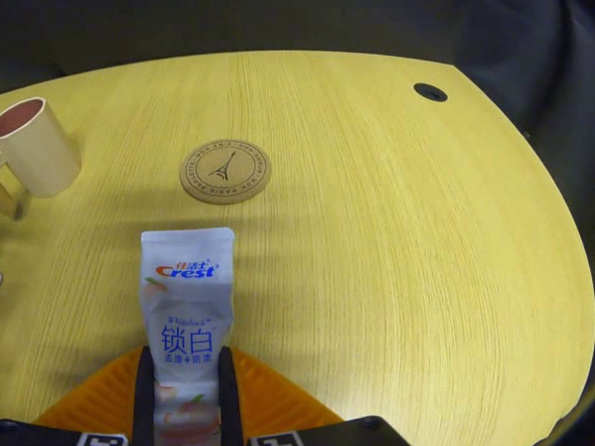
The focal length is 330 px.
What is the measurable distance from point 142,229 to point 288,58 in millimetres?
416

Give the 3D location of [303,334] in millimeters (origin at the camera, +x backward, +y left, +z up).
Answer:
(-226, -9, -92)

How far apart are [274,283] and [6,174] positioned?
381 mm

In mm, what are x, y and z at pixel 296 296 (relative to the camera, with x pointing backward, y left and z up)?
(-244, -2, -64)

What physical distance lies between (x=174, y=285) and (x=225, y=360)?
44 millimetres

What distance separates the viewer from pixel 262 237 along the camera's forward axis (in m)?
0.27

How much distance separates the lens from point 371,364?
21.7 centimetres

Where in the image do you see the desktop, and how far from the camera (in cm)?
(389, 266), 26.7 cm

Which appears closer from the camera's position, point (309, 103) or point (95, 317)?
point (95, 317)

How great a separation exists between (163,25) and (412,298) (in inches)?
20.77

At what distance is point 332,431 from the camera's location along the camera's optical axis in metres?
0.07

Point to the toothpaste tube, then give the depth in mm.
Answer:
(187, 326), 123 mm

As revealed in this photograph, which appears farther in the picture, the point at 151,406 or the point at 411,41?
the point at 411,41

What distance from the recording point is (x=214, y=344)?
0.12 meters

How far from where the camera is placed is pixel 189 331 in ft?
0.40

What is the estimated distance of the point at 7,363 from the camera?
0.16 meters

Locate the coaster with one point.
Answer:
(225, 170)

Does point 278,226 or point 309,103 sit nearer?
point 278,226

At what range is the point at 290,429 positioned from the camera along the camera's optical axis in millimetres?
80

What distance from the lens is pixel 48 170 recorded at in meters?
0.25
